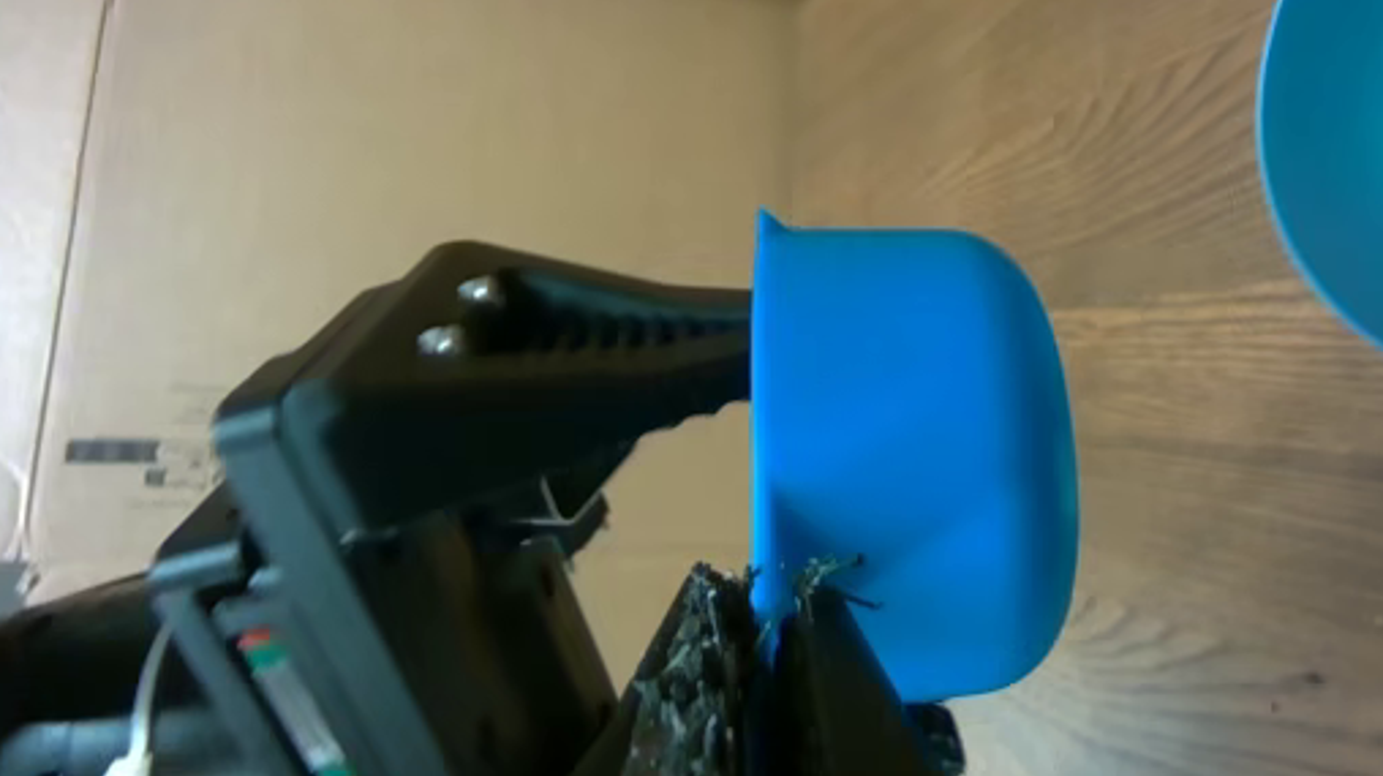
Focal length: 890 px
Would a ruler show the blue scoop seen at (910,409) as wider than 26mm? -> yep
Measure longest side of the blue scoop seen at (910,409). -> Somewhere around 66mm.
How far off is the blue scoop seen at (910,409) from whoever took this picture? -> It's about 117mm away.
